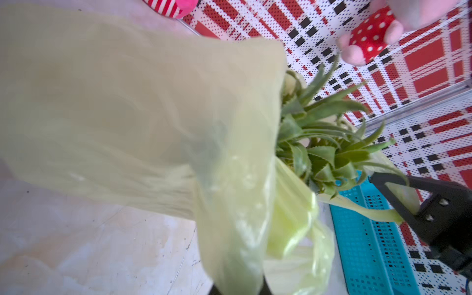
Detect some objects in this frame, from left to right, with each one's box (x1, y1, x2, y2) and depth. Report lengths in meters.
turquoise plastic basket: [331, 180, 421, 295]; 0.386 m
pink plush toy: [337, 0, 458, 66]; 0.312 m

